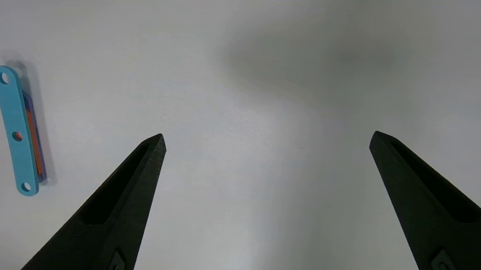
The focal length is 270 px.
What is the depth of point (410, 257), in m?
0.250
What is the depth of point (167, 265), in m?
0.279
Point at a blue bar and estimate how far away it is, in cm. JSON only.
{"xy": [15, 129], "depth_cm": 23.5}
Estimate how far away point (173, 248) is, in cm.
27.2
